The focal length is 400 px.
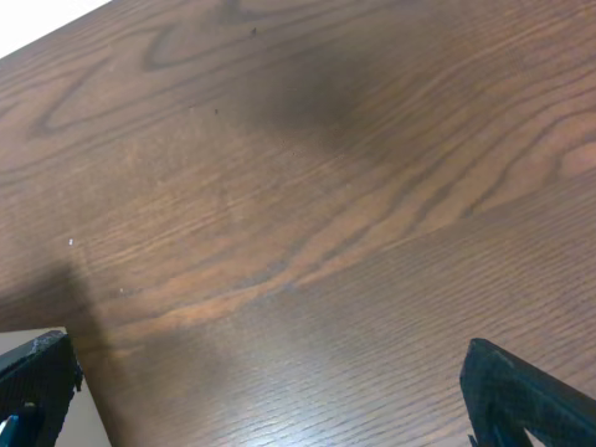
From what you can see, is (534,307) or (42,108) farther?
(42,108)

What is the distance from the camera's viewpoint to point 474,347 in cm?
9.5

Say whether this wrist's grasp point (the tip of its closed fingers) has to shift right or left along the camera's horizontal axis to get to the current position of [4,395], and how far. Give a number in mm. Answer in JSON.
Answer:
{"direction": "left", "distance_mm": 45}

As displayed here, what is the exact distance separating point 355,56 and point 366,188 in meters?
0.12

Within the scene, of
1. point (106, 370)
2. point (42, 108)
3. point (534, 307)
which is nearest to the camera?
point (534, 307)

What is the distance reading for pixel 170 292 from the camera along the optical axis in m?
0.34

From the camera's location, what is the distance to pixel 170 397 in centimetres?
32.7

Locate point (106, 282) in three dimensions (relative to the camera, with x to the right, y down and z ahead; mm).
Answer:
(-174, 54, 351)

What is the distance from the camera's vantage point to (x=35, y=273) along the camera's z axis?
0.36m

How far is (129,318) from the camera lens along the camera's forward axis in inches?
13.48

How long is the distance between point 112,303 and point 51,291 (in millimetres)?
65

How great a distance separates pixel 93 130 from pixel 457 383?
15.28 inches

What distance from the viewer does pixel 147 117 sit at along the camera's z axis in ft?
1.23

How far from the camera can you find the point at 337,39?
1.207ft

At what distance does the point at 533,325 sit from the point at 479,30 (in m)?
0.24

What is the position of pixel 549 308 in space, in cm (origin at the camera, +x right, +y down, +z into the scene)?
(18.3, 6.2, 30.9)

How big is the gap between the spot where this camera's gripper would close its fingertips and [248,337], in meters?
0.24

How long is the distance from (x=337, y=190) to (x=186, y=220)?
0.440 feet

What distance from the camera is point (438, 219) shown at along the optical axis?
1.078 feet

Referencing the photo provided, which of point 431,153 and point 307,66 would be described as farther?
point 307,66

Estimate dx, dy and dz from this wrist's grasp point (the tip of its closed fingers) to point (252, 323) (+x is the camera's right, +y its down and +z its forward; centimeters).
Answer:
(-2.9, 4.8, 23.6)

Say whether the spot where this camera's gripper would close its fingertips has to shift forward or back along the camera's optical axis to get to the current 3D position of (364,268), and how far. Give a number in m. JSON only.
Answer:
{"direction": "forward", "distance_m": 0.234}

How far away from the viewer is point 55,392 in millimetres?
85

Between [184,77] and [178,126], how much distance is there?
5.0 cm

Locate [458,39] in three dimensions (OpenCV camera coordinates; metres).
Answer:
(0.137, -0.158, 0.354)

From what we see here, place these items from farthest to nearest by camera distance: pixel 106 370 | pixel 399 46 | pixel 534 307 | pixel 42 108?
pixel 42 108 → pixel 399 46 → pixel 106 370 → pixel 534 307
